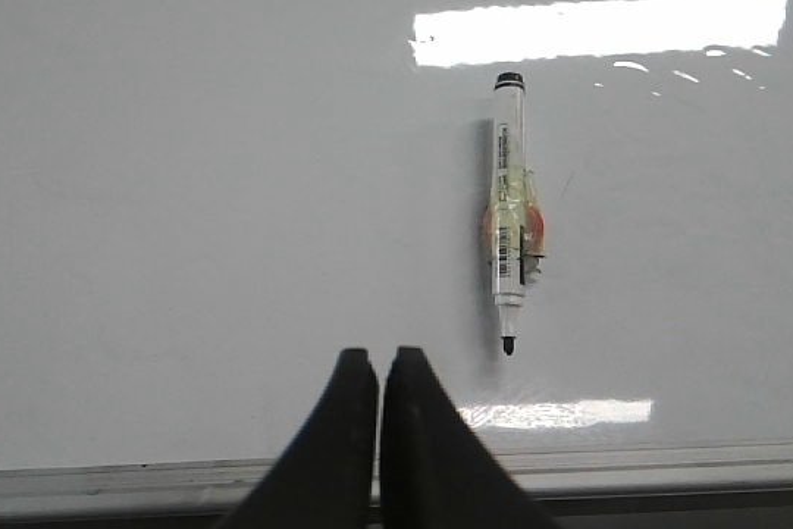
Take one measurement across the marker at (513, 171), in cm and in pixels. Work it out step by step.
Actual size ≈ 13.5 cm
Edges: (513, 72), (513, 350)
Apparent size = 350 − 72 = 278 px
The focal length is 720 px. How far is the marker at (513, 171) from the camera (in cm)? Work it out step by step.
Distance from the camera = focal length × actual size / apparent size = 720 × 13.5 / 278 = 35.0 cm
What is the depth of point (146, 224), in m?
0.351
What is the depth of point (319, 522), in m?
0.069
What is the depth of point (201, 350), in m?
0.331
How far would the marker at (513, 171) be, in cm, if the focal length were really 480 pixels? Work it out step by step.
Distance from the camera = focal length × actual size / apparent size = 480 × 13.5 / 278 = 23.3 cm
